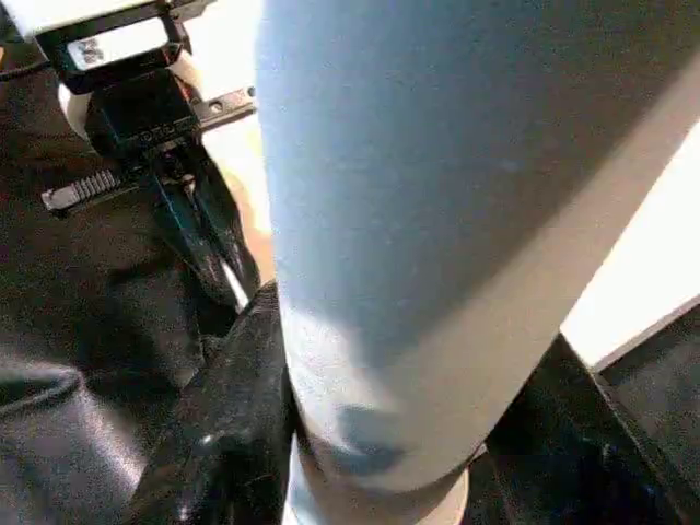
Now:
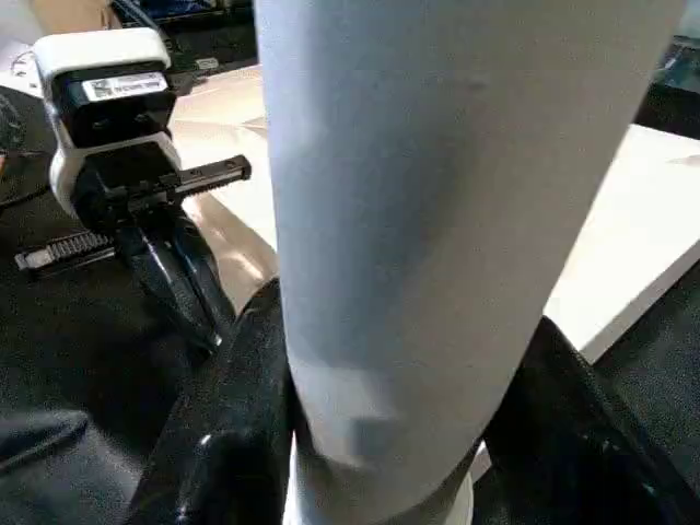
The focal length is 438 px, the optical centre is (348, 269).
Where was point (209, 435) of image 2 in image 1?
on the gripper
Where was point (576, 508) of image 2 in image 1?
on the gripper
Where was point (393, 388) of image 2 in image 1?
moved
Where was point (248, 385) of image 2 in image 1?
on the gripper
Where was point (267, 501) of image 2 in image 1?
on the gripper
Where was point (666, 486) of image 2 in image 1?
on the gripper
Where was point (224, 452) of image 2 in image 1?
on the gripper
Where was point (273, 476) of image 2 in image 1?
on the gripper
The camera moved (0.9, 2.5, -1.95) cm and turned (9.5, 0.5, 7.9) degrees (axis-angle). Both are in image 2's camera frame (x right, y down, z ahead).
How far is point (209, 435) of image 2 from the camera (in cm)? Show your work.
Same point in image 1: it moves with the camera, so can't triangulate
Estimated depth ≈ 5.6 cm
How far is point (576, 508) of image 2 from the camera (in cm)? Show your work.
Same point in image 1: it moves with the camera, so can't triangulate
Estimated depth ≈ 6.1 cm
